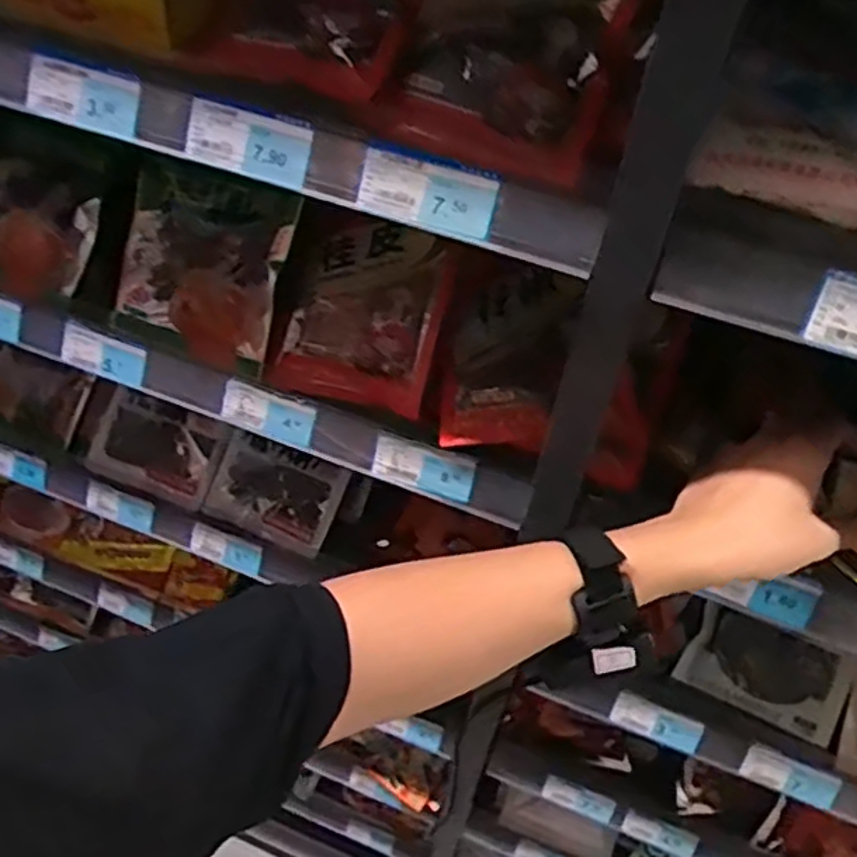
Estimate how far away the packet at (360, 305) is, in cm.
61.4
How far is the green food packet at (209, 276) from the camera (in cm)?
62.2
